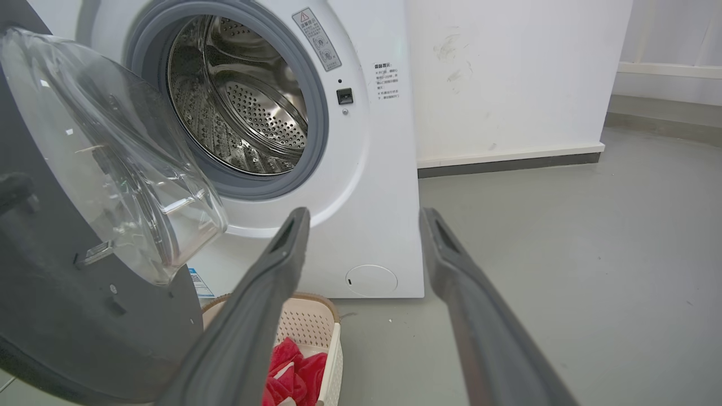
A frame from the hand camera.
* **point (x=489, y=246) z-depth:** 776 mm.
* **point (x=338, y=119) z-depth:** 441 mm.
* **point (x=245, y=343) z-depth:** 63 mm.
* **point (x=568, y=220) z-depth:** 801 mm.
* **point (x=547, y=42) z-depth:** 835 mm.
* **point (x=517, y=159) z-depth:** 1038 mm.
